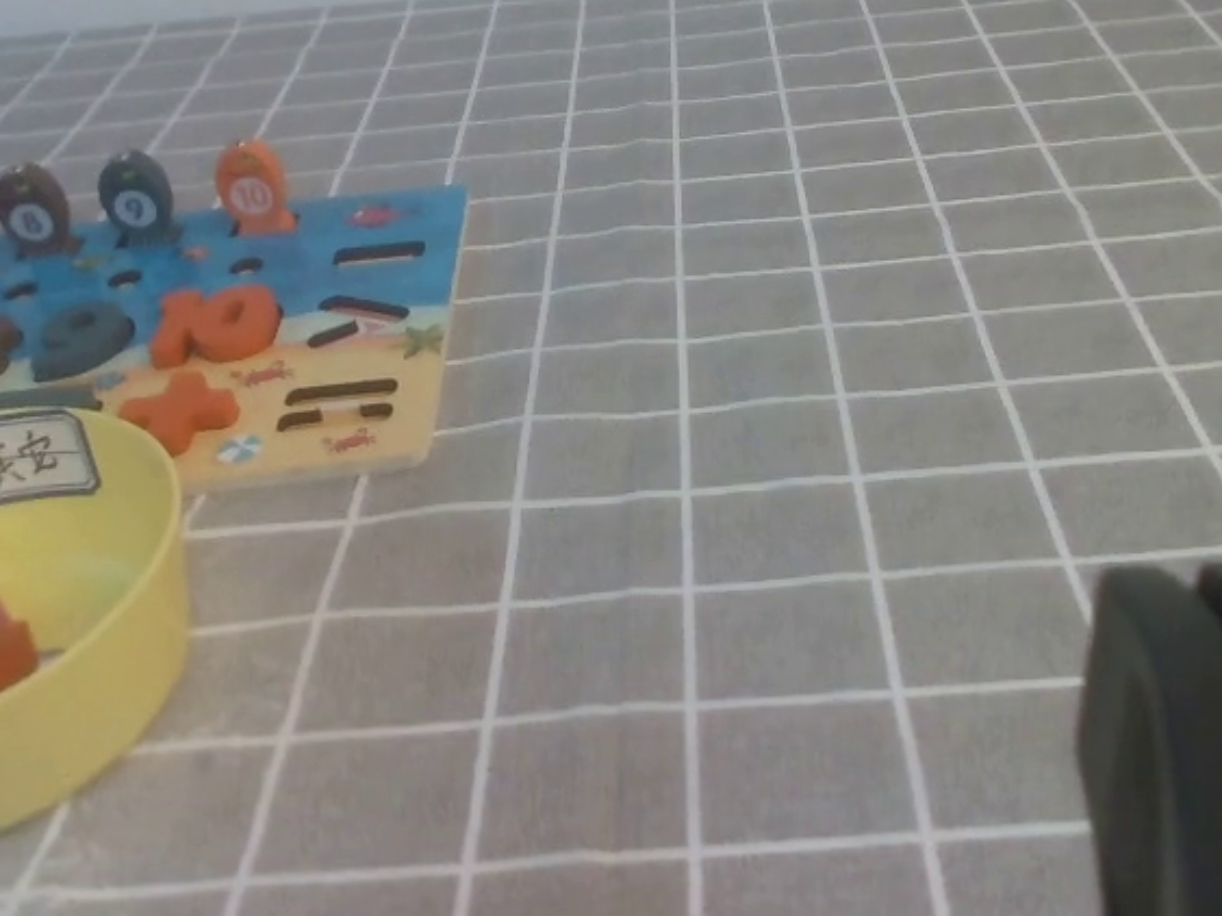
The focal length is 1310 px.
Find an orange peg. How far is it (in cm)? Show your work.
Pixel: (252, 187)
Opposite edges: (241, 142), (262, 233)
Size in pixels = √((262 - 241)² + (233 - 142)²) = 93 px
Physical size ≈ 3.5 cm
Distance from the camera = focal length · physical size / size in pixels = 1310 · 3.5 / 93 = 49.3 cm
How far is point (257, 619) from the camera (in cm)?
34.5
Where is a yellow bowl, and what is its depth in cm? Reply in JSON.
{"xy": [94, 580], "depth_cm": 35.7}
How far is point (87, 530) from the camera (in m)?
0.358
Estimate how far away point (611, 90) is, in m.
0.605
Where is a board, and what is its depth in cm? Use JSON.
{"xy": [339, 396], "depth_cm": 41.6}
